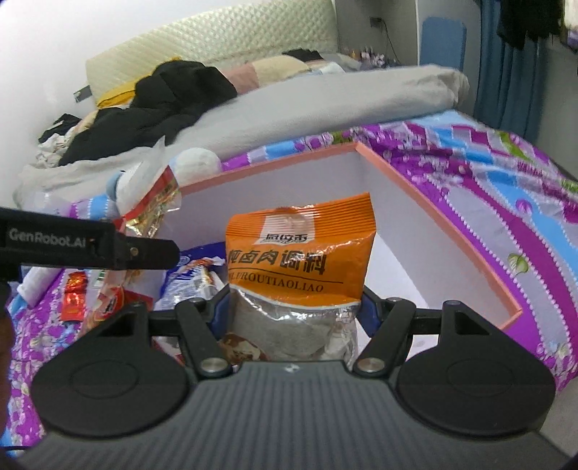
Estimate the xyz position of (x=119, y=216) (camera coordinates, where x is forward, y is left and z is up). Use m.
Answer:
(0.504, 0.385, 0.017)

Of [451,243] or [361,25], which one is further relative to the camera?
[361,25]

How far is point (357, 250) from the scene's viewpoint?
0.383ft

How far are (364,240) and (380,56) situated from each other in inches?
83.65

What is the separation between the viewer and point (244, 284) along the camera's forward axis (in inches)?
4.94

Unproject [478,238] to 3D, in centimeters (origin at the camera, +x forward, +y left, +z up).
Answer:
(32.9, -27.3, -2.2)

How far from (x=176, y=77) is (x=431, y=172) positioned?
2.716 feet

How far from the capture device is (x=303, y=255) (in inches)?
4.82

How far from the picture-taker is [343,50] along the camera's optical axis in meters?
1.693

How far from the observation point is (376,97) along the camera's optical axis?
66.2 centimetres

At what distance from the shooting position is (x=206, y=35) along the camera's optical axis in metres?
1.398

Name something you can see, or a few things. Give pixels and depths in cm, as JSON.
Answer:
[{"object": "orange seasoning packet", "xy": [300, 253], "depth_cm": 12.4}]

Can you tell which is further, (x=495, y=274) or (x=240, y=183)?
(x=240, y=183)

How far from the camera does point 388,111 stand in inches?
25.90

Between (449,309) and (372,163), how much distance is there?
0.909 feet

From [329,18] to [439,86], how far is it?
51.28 inches

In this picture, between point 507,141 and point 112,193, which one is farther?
point 507,141

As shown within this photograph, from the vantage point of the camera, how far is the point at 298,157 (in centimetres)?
35.9
